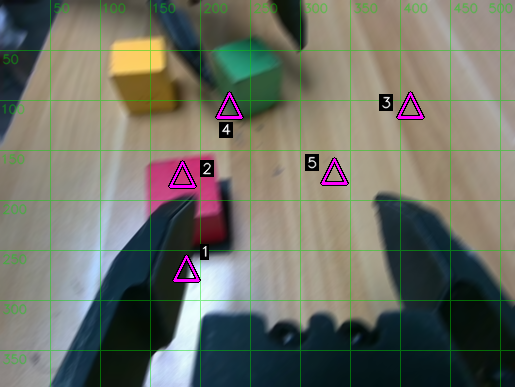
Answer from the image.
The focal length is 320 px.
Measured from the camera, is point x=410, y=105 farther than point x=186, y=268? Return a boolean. true
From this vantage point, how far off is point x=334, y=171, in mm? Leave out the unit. 231
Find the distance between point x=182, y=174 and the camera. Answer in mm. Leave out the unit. 179
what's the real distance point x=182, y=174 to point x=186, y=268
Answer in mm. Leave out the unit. 80
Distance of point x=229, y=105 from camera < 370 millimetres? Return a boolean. true
